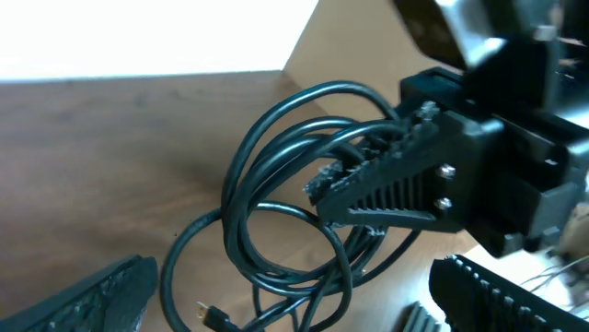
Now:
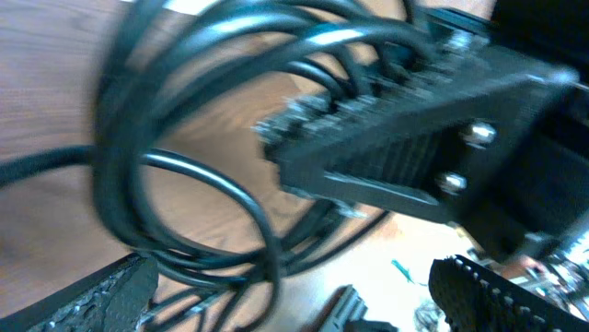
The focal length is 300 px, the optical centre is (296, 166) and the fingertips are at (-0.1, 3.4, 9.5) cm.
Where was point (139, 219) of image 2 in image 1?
[246, 253]
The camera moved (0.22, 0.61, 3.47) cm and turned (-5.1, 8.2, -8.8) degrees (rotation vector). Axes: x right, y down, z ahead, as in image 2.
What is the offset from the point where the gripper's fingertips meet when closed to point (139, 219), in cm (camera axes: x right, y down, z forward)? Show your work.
Match in image 1: (246, 253)
Lens distortion: small
Without the rotation = (246, 253) rotated by (5.1, -8.2, 8.8) degrees = (191, 215)
Disparity in x = 191 - 139 = 52 px
Pixels from centre = 191 - 296 = -105 px
Depth = (focal length * move right - pixels from centre * move ahead) / disparity = (300 * 0.22 - (-105) * 3.47) / 52 = (66 - (-364.35)) / 52 = 430.35 / 52 = 8.3 cm
Right of the camera = (x - centre x) * depth / focal length = (139 - 296) * 8.3 / 300 = -4.3 cm
Down from the camera = (y - centre y) * depth / focal length = (219 - 166) * 8.3 / 300 = 1.5 cm
Offset = (right, down, depth) - fingertips = (-4.3, 1.5, 8.3) - (-0.1, 3.4, 9.5) = (-4.2, -1.9, -1.2) cm
Would closing now pinch that exact spot? no
